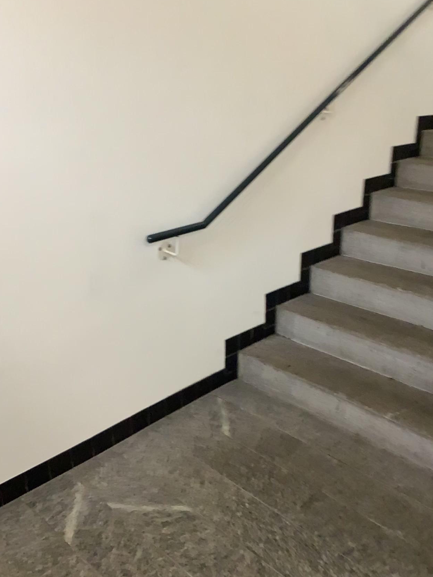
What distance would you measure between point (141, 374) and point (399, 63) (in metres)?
2.42

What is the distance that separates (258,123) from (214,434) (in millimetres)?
1422

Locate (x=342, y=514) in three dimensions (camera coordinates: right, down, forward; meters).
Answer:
(0.45, 0.81, 1.98)

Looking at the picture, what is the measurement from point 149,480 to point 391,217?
2.09 metres

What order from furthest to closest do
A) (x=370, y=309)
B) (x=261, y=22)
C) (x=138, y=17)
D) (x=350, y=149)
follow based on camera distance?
(x=350, y=149)
(x=370, y=309)
(x=261, y=22)
(x=138, y=17)

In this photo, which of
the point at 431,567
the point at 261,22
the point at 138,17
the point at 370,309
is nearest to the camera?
the point at 431,567

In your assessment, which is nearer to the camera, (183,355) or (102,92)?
(102,92)

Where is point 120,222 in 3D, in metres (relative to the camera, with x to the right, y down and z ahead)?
(-0.37, -0.25, 2.15)

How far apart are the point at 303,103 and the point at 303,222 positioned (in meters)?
0.63

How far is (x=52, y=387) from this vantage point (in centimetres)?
210

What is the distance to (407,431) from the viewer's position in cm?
226

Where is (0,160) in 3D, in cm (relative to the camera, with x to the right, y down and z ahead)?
(-68, -40, 174)

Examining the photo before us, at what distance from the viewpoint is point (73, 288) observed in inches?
81.1

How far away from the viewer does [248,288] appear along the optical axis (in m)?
2.82

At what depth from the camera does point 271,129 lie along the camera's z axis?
2647 millimetres

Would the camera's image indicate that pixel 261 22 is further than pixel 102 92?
Yes

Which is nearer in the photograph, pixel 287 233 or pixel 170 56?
pixel 170 56

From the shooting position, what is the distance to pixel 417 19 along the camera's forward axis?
338 centimetres

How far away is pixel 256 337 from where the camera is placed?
2.93 metres

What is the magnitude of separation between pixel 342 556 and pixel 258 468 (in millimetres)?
504

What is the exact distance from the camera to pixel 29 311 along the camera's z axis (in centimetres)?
195

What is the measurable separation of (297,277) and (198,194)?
0.97 meters

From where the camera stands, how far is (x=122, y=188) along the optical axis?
6.93 feet
